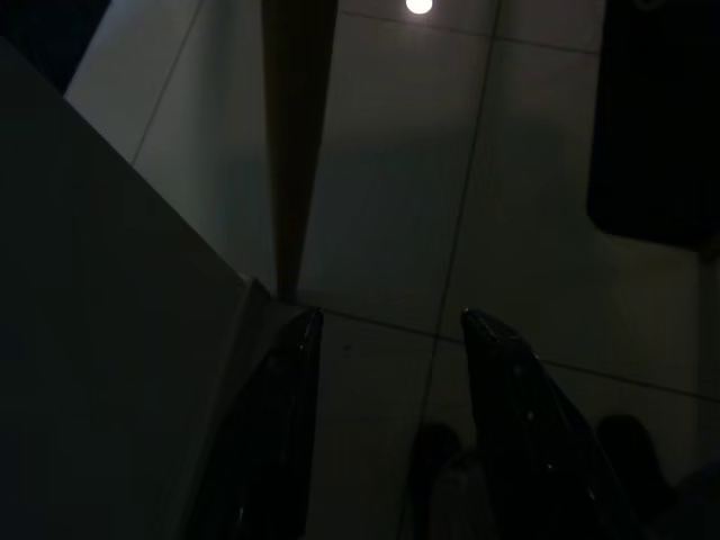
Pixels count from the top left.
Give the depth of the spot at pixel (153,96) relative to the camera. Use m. 0.830 m from the camera.
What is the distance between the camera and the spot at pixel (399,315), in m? 0.682 m or so.
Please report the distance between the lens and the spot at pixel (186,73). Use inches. Depth: 33.2 in.
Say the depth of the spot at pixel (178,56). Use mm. About 849 mm.
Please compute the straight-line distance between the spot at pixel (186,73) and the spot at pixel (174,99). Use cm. About 5.8 cm, straight-line.
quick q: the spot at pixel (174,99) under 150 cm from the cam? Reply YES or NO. YES
